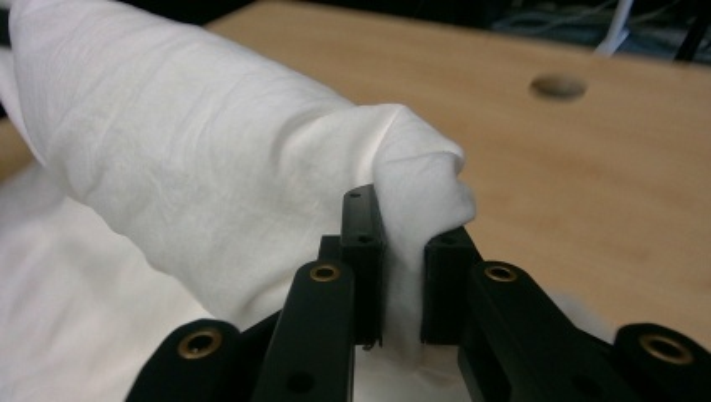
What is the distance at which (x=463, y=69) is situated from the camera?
15.83 inches

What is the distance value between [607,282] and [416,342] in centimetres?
18.2

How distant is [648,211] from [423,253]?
236mm

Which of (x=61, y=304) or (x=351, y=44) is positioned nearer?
(x=61, y=304)

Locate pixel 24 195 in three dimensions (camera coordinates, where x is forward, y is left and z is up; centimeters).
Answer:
(33.8, 30.9, 0.5)

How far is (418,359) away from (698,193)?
0.268 metres

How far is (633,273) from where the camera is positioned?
0.212 m

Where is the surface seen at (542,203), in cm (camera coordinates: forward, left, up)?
(25.6, -13.2, -0.2)

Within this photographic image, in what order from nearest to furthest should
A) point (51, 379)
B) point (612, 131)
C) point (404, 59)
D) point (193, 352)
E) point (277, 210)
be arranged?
1. point (193, 352)
2. point (277, 210)
3. point (51, 379)
4. point (612, 131)
5. point (404, 59)

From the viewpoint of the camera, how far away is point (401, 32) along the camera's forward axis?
497mm

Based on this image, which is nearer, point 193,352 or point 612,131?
point 193,352

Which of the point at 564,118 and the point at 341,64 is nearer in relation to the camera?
the point at 564,118

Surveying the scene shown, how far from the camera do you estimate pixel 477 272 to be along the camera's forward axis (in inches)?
2.90

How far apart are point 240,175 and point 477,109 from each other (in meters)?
0.271

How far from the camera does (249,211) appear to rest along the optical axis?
14.2 cm

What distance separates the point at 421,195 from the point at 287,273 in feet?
0.203

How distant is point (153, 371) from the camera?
0.050 metres

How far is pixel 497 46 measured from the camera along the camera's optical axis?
43.1cm

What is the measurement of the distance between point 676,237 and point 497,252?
10.9 centimetres

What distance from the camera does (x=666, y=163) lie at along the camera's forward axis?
0.871 ft

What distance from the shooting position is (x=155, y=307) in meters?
0.225

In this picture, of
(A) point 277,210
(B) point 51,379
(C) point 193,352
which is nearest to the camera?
(C) point 193,352

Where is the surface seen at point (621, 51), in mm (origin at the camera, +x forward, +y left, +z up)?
(1579, -1164, 654)
